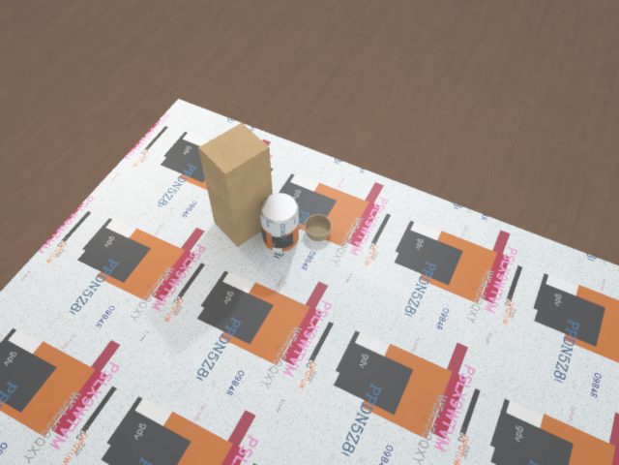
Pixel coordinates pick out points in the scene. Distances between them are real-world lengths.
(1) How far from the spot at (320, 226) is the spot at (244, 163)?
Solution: ~26.4 centimetres
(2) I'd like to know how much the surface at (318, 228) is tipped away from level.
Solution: ~1°
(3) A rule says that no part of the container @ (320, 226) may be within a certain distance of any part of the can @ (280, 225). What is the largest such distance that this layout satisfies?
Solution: ~1.4 centimetres
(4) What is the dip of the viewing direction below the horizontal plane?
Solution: ~55°
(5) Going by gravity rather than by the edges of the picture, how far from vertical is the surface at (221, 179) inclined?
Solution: ~0°
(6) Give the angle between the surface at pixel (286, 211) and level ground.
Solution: ~0°
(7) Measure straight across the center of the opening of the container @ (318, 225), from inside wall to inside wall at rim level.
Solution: ~5.2 centimetres
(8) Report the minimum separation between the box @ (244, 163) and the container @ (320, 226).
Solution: ~6.6 centimetres
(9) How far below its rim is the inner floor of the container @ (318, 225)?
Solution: ~2.0 centimetres
